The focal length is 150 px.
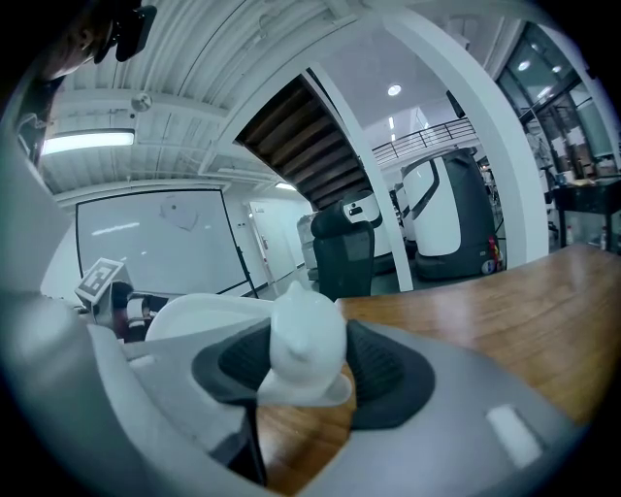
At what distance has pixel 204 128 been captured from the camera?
4.658ft

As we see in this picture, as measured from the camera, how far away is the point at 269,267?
343.6 centimetres

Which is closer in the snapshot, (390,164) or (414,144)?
(414,144)

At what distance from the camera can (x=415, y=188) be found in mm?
1070

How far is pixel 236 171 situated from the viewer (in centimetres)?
236.8

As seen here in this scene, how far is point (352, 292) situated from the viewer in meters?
0.77

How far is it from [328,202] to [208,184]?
2535mm

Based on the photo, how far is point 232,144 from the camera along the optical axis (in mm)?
1730

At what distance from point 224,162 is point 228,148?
0.62 metres

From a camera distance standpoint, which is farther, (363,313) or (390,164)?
(390,164)

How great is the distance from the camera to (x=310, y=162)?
2341 mm

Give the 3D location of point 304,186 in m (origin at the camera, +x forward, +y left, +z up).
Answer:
(2.873, 0.150, 1.253)

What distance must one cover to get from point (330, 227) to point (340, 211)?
143 mm

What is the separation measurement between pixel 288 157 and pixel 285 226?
2.20m

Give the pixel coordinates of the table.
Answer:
(505, 310)

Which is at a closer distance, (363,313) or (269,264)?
(363,313)

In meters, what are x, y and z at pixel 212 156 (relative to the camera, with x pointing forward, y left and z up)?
(1.740, 1.496, 1.370)

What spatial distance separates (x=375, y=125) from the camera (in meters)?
4.54
